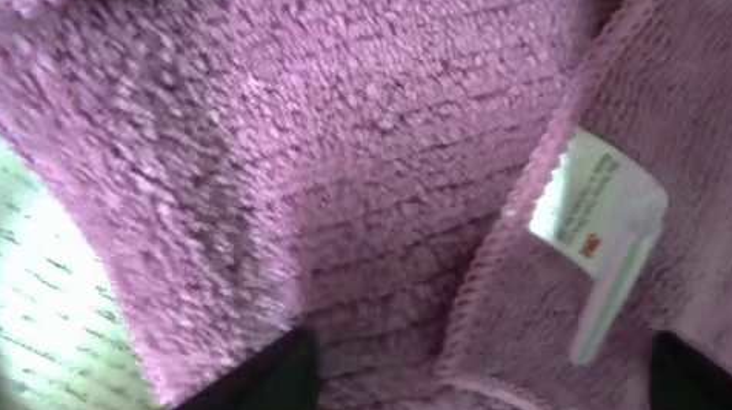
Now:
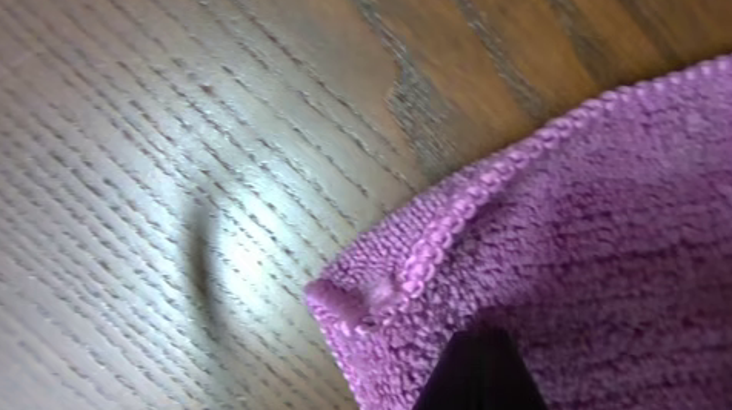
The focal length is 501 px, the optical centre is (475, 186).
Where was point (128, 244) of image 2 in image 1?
out of view
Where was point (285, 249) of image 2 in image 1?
out of view
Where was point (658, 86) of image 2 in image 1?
out of view
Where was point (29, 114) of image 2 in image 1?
out of view
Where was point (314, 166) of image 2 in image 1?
out of view
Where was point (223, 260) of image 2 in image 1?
out of view
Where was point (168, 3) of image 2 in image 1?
out of view
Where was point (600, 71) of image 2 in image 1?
out of view
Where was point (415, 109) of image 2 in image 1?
out of view
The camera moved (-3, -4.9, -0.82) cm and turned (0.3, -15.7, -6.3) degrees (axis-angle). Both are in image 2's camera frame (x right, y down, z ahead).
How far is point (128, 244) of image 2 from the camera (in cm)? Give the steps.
In image 1: out of view, so can't triangulate
Depth ~ 10.2 cm
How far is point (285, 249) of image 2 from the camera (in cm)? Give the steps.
In image 1: out of view, so can't triangulate
Depth ~ 10.0 cm
